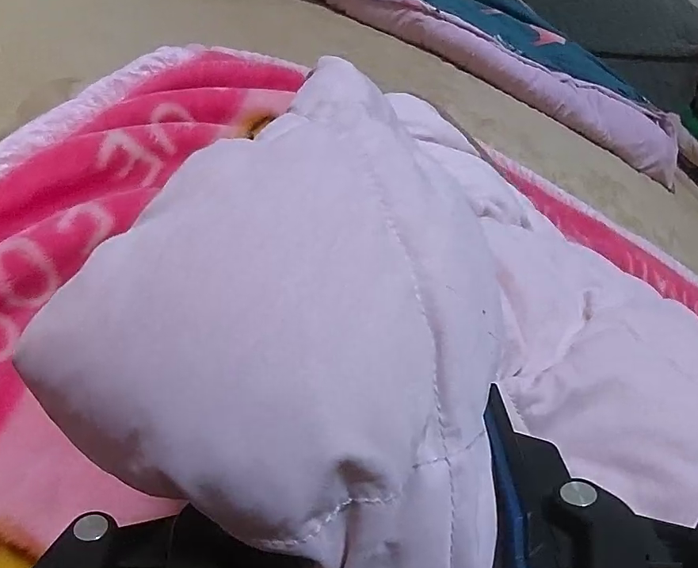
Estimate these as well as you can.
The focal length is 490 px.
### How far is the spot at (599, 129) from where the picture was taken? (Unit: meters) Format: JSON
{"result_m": 0.986}

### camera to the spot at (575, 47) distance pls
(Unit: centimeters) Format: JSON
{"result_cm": 105.7}

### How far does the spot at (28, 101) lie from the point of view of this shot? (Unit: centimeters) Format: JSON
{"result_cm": 34.1}

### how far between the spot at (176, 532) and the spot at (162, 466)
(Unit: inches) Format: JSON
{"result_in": 0.6}

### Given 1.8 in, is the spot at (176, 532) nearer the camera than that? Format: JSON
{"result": false}

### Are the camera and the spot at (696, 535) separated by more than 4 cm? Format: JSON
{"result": true}

